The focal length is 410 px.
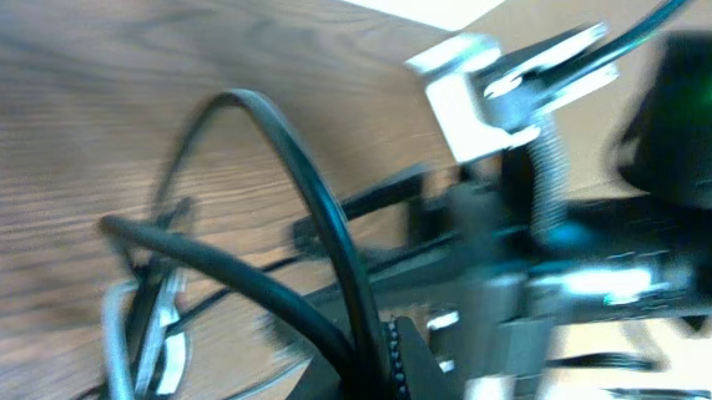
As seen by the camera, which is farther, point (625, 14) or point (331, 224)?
point (625, 14)

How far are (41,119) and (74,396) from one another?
0.657ft

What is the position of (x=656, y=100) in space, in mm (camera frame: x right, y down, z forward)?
(111, -37, 142)

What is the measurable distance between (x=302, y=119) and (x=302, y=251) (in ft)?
1.020

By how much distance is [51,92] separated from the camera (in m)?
0.318

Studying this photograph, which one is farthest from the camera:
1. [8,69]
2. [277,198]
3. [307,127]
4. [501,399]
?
[307,127]

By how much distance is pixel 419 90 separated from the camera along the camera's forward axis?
720mm

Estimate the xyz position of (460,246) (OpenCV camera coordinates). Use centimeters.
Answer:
(3.8, 1.7, 14.5)

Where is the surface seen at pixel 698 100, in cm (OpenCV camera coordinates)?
(11.9, -3.5, 13.3)

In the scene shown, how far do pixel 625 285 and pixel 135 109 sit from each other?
1.244ft

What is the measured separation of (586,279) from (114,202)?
1.092 feet

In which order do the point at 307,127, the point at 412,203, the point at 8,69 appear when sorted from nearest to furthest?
the point at 412,203, the point at 8,69, the point at 307,127

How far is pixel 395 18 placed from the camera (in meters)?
0.725

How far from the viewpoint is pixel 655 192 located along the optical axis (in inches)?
6.03

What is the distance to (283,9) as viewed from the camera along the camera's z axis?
52.3cm

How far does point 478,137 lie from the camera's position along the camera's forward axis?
0.143m

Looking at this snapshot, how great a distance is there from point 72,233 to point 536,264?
0.317 m

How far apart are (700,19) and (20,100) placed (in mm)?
866

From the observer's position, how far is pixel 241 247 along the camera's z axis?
1.298 feet

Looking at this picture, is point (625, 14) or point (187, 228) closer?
point (187, 228)

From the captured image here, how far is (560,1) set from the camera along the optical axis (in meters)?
0.739

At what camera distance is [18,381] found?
0.265 m

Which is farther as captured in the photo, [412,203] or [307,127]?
[307,127]
